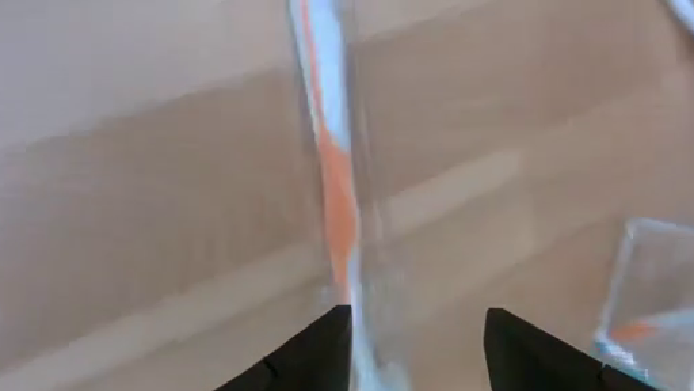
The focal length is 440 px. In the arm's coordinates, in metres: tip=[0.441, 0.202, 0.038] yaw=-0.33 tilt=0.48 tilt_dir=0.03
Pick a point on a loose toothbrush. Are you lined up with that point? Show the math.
Loose toothbrush: pixel (339, 204)
Spot straight below the gripper: (357, 288)
Error right in the picture ≈ -0.006 m
Error up in the picture ≈ 0.027 m
Picture right, in the arm's axes = (cos(yaw), sin(yaw)) = (cos(-0.33), sin(-0.33)) = (0.946, -0.324)
Picture up, in the arm's axes = (-sin(yaw), cos(yaw)) = (0.324, 0.946)
Move = error right × picture right + error up × picture up = -0.006 × (0.946, -0.324) + 0.027 × (0.324, 0.946) = (0.003, 0.027) m
New position = tip + move = (0.441, 0.202) + (0.003, 0.027) = (0.444, 0.229) m
Distance to move = √(0.003² + 0.027²) = 0.027 m
Lined up (within 0.02 m)? 0.027 ≥ 0.02, so no
